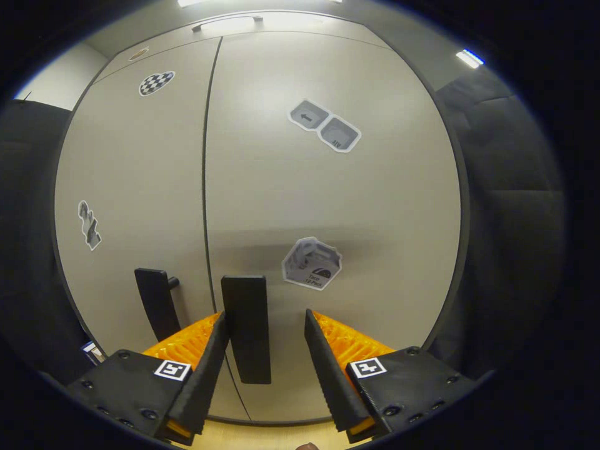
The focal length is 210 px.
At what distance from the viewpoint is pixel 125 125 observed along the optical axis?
125 millimetres

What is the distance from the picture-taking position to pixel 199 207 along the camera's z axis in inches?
5.56

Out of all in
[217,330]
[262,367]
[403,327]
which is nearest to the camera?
[217,330]

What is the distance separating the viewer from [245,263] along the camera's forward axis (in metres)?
0.148

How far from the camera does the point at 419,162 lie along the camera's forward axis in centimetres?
15.6

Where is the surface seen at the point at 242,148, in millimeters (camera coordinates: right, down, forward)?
(-42, -68, 141)

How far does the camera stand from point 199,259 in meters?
0.144

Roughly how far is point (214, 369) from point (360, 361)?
0.075 metres

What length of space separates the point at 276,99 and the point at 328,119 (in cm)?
4.8

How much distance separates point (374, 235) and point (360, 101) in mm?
137

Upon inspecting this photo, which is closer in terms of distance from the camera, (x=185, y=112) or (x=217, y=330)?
(x=217, y=330)

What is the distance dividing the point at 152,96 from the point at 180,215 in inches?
6.21

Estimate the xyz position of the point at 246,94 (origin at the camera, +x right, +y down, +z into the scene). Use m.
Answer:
(-0.040, -0.131, 0.137)

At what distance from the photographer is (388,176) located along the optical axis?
0.504 ft

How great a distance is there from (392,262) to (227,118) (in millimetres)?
195

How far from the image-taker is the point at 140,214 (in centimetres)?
13.6

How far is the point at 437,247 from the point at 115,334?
398 mm

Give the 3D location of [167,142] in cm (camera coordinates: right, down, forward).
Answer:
(-11.1, -8.4, 13.4)

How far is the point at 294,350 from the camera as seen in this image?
0.522 feet

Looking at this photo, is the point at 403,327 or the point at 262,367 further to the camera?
the point at 403,327

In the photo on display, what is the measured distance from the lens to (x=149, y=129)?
13.0cm

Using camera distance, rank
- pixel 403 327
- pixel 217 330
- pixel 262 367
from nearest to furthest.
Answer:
pixel 217 330 < pixel 262 367 < pixel 403 327

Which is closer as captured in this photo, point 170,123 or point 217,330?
point 217,330
